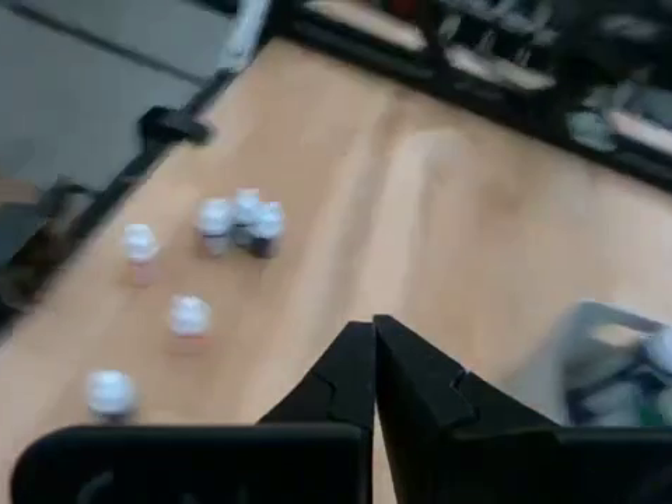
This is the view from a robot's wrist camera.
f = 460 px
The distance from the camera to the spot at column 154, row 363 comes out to 0.27 m.
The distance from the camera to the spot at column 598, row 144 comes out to 0.56 m.
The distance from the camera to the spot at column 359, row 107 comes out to 0.50 m.
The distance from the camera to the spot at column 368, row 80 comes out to 0.55 m.
